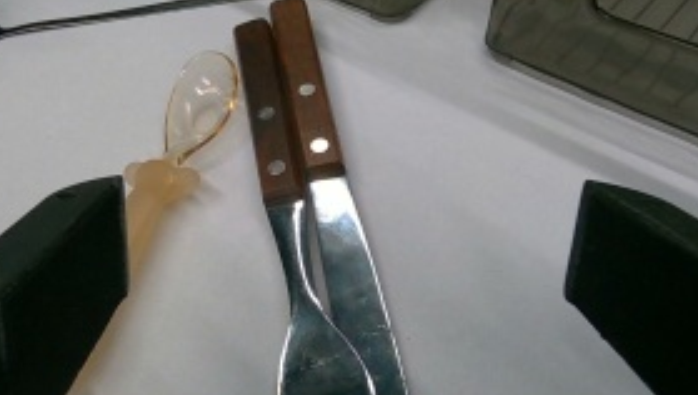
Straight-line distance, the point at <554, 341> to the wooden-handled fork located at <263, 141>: 103 mm.
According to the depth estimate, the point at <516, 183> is 175 mm from the camera.
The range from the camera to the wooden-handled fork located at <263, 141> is 180 mm.
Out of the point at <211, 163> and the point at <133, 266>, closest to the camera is the point at <133, 266>.
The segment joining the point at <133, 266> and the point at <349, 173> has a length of 74 mm.
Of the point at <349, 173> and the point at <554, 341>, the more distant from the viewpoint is the point at <349, 173>.
